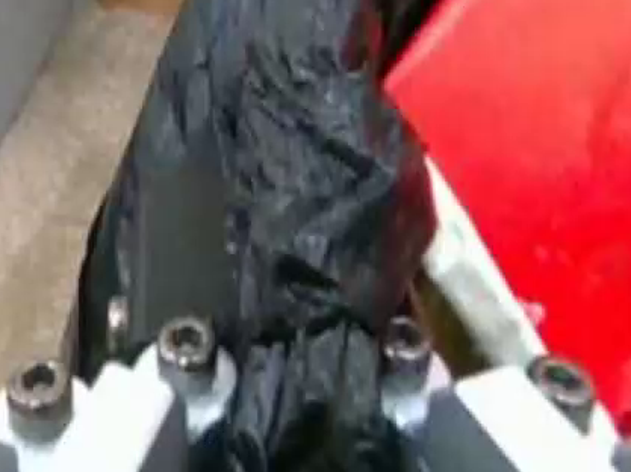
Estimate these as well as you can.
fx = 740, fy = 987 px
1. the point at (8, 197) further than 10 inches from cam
yes
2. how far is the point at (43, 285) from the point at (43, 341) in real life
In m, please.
Close to 0.047 meters.
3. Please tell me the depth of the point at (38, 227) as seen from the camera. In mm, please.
Roughly 644 millimeters from the viewpoint.
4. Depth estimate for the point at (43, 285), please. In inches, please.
The depth is 24.0 inches.
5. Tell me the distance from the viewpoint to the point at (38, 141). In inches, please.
Roughly 27.8 inches from the viewpoint.
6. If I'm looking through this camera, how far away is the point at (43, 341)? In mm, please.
Somewhere near 577 millimeters.
